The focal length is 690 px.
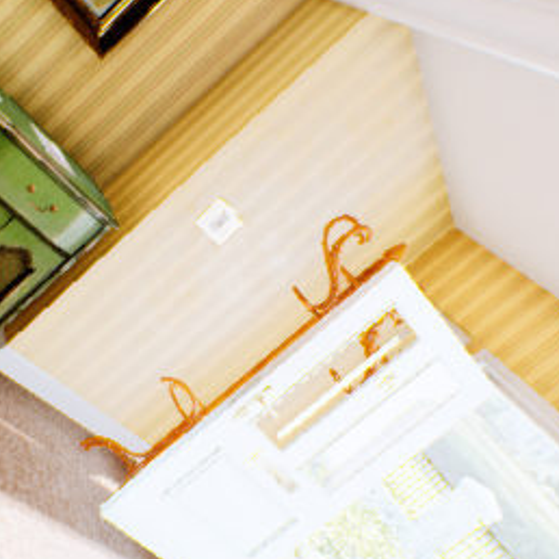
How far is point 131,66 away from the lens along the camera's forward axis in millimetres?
4213

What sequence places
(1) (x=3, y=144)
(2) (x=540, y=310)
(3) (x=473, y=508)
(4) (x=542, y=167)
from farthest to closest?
(3) (x=473, y=508), (2) (x=540, y=310), (4) (x=542, y=167), (1) (x=3, y=144)

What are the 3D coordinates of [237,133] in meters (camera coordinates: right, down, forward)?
(-0.27, -0.83, 4.02)

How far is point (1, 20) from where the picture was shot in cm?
376

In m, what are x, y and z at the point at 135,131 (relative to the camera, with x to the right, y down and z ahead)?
(-0.95, -0.95, 4.42)

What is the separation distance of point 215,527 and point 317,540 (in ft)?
14.7

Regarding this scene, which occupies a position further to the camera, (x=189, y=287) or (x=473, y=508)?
(x=473, y=508)

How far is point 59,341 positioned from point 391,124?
2.44 metres

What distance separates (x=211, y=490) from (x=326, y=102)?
2.33 m

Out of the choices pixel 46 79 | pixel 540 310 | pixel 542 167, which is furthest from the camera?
pixel 540 310

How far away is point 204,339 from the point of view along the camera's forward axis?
4655mm

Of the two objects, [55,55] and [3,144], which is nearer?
[3,144]

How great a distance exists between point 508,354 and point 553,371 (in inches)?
10.9

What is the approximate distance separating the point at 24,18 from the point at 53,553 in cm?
289

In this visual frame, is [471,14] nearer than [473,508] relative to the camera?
Yes

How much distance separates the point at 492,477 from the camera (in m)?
72.2

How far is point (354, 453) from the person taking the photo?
432 cm

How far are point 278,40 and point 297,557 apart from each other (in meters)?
3.55

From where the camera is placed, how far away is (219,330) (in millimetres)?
4674

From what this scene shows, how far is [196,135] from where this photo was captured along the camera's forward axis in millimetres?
4265

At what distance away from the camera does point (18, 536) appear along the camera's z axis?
9.84ft

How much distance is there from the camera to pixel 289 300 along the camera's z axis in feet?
15.8

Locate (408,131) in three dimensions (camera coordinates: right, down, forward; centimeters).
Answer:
(76, -91, 453)
